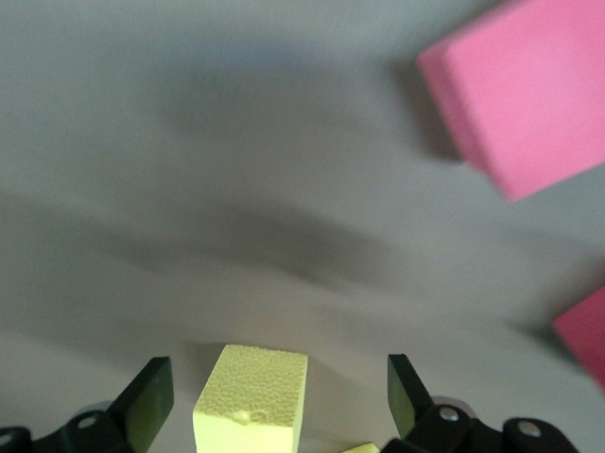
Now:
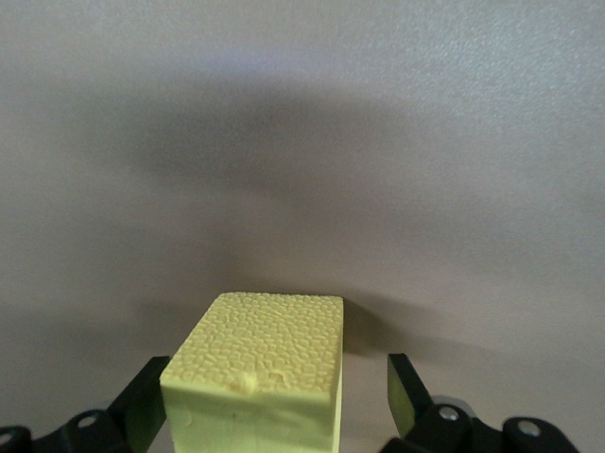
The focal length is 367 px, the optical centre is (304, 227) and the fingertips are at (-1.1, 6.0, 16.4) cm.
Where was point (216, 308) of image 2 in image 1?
[224, 358]
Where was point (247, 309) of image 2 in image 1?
[244, 360]
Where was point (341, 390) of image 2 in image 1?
[301, 420]
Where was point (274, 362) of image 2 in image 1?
[261, 404]
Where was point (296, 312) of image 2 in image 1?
[275, 366]
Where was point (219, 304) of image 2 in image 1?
[225, 355]
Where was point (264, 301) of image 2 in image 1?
[255, 354]
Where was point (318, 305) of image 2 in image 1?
[290, 360]
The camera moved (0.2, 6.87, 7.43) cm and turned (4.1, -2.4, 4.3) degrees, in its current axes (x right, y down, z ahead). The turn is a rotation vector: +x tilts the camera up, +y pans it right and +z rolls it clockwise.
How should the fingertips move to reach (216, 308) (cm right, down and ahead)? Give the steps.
Match in image 1: (224, 358)
Lens distortion: small
Without the rotation = (224, 358) rotated by (-4.1, 2.4, -4.3) degrees = (249, 393)
Disparity in y = 393 - 308 = 85 px
Pixels from centre = 393 - 227 = 166 px
Depth = (focal length · move down - pixels from centre · move ahead) / disparity = (367 · 6.87 - 166 · 7.43) / 85 = (2521.29 - 1233.38) / 85 = 1287.91 / 85 = 15.2 cm
Right of the camera = (x - centre x) · depth / focal length = (216 - 304) · 15.2 / 367 = -3.6 cm
Down from the camera = (y - centre y) · depth / focal length = (308 - 227) · 15.2 / 367 = 3.4 cm
Offset = (right, down, depth) - fingertips = (-3.6, 3.4, 15.2) - (-1.1, 6.0, 16.4) = (-2.5, -2.6, -1.2) cm
Between the fingers? no
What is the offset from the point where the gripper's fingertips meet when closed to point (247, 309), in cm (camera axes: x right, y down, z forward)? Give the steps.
Match in image 1: (244, 360)
Lens distortion: small
Without the rotation = (244, 360) rotated by (-4.1, 2.4, -4.3) degrees = (269, 393)
Disparity in y = 393 - 309 = 84 px
Pixels from centre = 393 - 227 = 166 px
Depth = (focal length · move down - pixels from centre · move ahead) / disparity = (367 · 6.87 - 166 · 7.43) / 84 = (2521.29 - 1233.38) / 84 = 1287.91 / 84 = 15.3 cm
Right of the camera = (x - centre x) · depth / focal length = (247 - 304) · 15.3 / 367 = -2.4 cm
Down from the camera = (y - centre y) · depth / focal length = (309 - 227) · 15.3 / 367 = 3.4 cm
Offset = (right, down, depth) - fingertips = (-2.4, 3.4, 15.3) - (-1.1, 6.0, 16.4) = (-1.3, -2.6, -1.1) cm
Between the fingers? no
